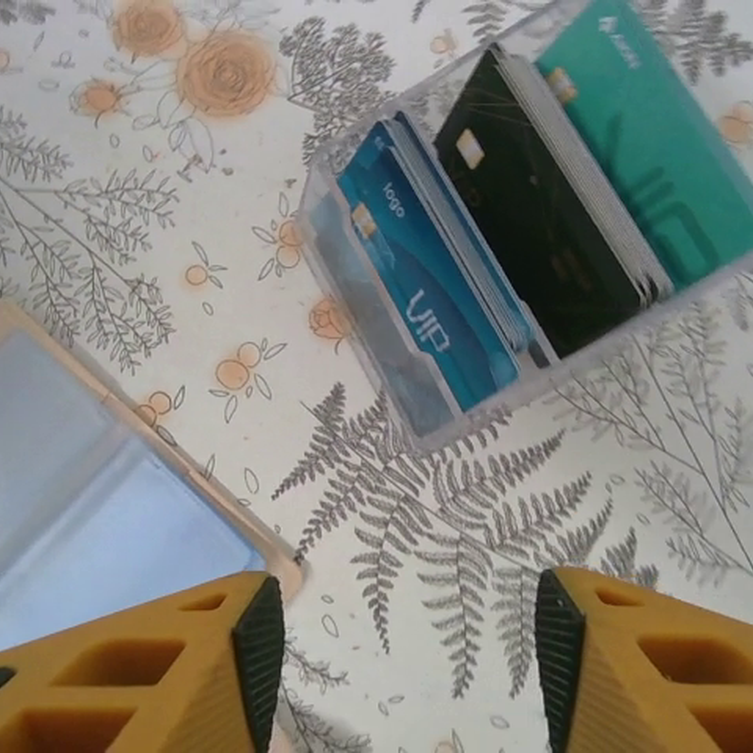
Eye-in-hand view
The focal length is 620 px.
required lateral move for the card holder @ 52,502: Left
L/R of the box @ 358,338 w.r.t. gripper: Left
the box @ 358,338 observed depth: 9 inches
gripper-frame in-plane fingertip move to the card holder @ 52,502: Left 5 inches, down 3 inches
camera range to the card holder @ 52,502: 9 inches
